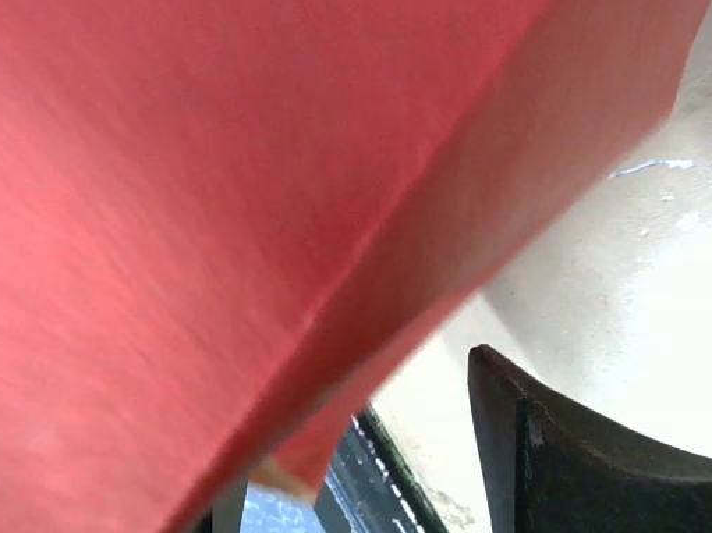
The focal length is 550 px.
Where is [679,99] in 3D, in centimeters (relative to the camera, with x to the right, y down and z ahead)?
(11.6, -6.0, 19.5)

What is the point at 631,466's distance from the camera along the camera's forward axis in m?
0.065

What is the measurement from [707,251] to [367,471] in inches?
10.52

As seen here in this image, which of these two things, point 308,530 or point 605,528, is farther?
point 308,530

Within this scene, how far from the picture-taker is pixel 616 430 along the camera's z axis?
0.084 metres

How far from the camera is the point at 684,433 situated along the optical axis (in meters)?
0.218

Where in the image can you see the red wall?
(192,163)

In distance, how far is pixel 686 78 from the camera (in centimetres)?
19.2

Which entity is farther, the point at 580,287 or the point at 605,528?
the point at 580,287

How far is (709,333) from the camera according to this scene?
0.204 metres

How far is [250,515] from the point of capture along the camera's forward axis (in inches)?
21.19

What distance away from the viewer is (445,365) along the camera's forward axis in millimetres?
309

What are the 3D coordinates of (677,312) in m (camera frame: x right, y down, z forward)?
(0.127, 0.018, 0.211)

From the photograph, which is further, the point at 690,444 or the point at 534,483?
the point at 690,444

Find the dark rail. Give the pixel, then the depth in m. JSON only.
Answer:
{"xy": [401, 525], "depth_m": 0.369}

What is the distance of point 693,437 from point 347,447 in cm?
23.5

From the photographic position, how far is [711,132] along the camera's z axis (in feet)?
0.623

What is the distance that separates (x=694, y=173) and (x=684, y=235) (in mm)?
23

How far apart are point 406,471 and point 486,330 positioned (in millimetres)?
132
